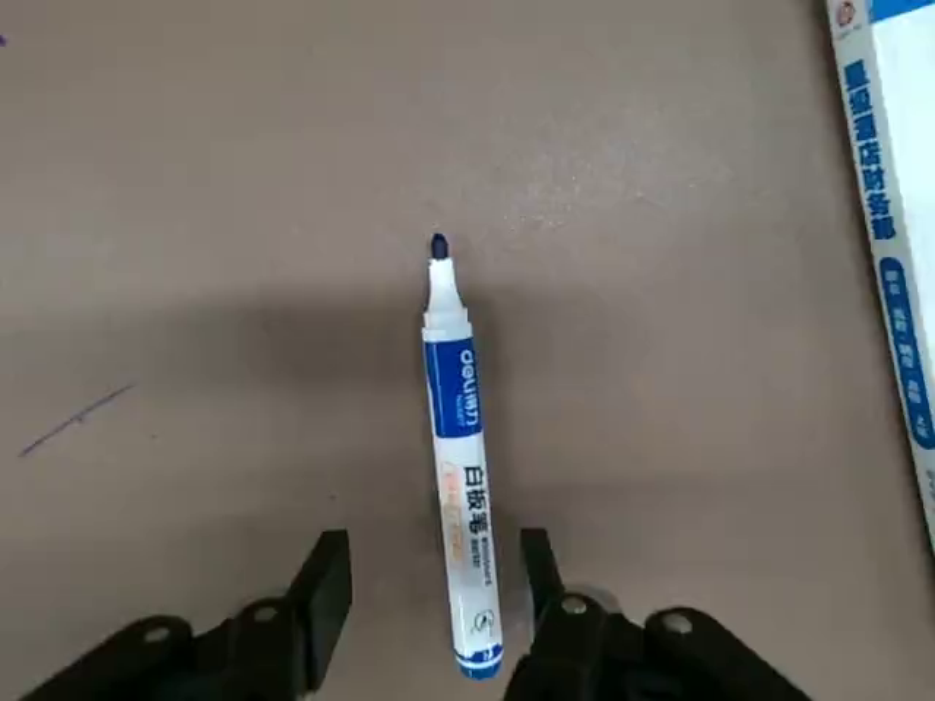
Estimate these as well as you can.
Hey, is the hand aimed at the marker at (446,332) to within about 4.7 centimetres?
no
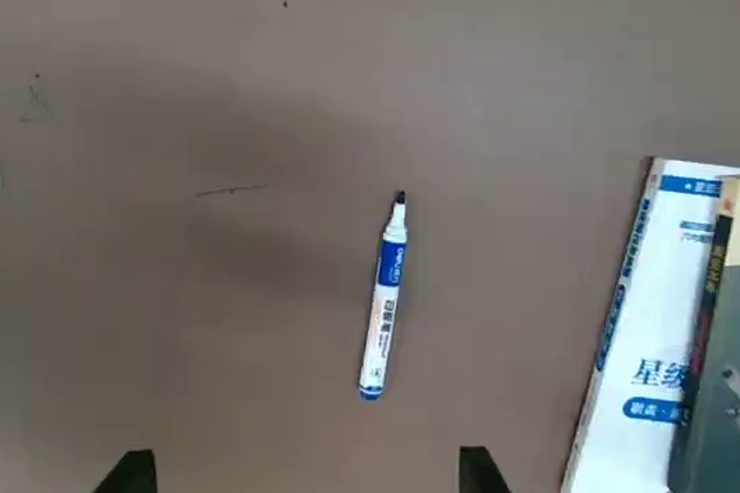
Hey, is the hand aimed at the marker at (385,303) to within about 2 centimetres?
no
